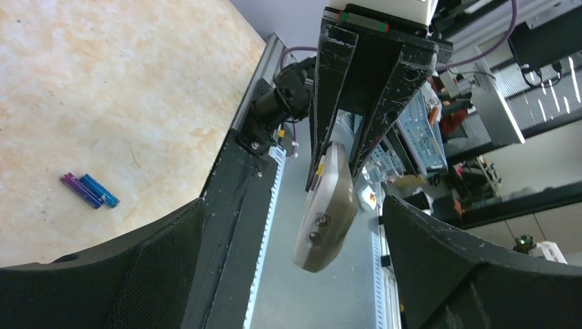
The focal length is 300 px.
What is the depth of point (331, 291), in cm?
54.4
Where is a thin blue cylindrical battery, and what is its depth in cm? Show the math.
Position in the image: (112, 201)
Edge pixels: (82, 177), (116, 205)
Apparent size = sqrt((116 - 82)**2 + (205 - 177)**2) = 44 px
Physical size ~ 4.2 cm
Distance from the camera = focal length * physical size / apparent size = 300 * 4.2 / 44 = 28.6 cm
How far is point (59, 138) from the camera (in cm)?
29.5
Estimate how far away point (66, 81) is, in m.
0.32
